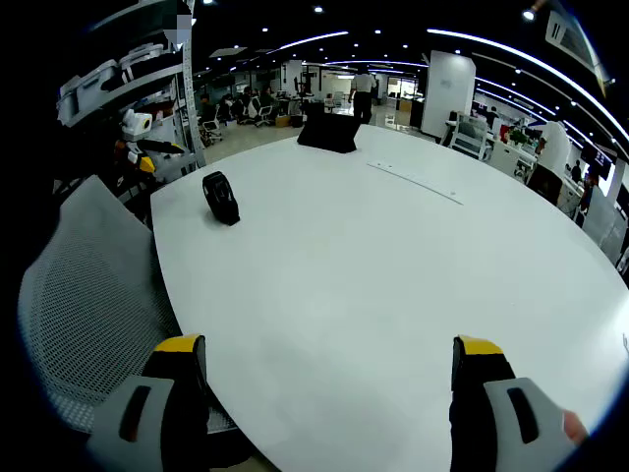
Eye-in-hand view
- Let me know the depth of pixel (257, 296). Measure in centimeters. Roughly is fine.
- ~26 centimeters
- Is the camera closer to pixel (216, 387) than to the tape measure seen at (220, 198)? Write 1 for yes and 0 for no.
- 1
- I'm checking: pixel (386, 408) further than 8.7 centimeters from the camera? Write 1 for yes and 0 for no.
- 1
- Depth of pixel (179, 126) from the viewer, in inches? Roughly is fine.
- ~47 inches
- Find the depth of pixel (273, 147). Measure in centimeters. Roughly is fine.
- ~73 centimeters
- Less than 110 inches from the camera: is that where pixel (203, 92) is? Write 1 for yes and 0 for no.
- 0
